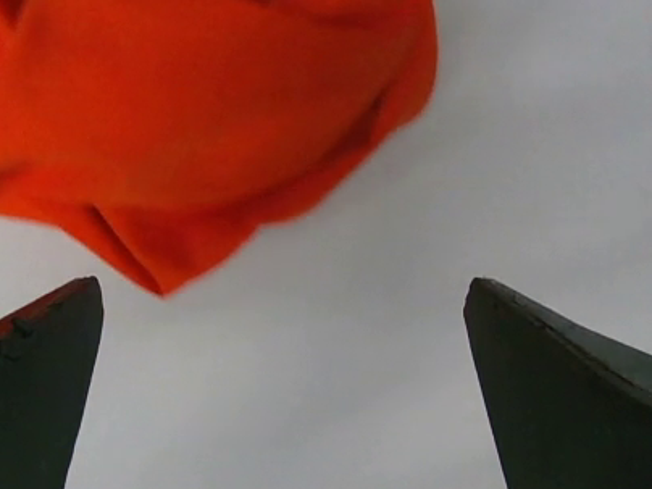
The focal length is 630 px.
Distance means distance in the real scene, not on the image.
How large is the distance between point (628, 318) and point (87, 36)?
0.315 m

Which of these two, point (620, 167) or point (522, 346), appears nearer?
point (522, 346)

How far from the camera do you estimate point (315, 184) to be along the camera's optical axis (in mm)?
244

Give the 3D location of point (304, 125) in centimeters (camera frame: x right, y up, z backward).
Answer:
(-0.7, 3.9, -20.3)

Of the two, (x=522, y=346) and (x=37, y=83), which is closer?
(x=522, y=346)

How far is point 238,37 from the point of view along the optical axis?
0.575 feet

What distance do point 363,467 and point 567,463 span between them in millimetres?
259

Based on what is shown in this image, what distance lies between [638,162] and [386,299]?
15.2 cm

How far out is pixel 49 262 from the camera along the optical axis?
0.962 ft

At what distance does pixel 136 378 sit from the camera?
12.31 inches

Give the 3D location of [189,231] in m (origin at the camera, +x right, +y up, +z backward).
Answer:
(-0.052, 0.005, -0.239)

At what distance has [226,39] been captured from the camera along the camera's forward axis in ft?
0.574

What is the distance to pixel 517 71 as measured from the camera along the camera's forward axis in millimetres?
317

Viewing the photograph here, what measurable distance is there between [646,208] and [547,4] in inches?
4.80

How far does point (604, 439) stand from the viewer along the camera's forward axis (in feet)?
0.296

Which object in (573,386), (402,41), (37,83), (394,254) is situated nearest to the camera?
(573,386)

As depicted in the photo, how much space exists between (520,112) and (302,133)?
0.523 ft

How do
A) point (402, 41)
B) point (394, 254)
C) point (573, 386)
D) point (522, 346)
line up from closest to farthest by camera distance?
point (573, 386), point (522, 346), point (402, 41), point (394, 254)

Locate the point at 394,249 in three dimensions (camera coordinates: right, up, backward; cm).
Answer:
(3.4, -0.2, -32.4)

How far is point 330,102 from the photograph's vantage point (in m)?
0.203

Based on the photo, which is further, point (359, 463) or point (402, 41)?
point (359, 463)

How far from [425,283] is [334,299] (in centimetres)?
4.8

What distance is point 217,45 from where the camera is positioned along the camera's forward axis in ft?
0.575
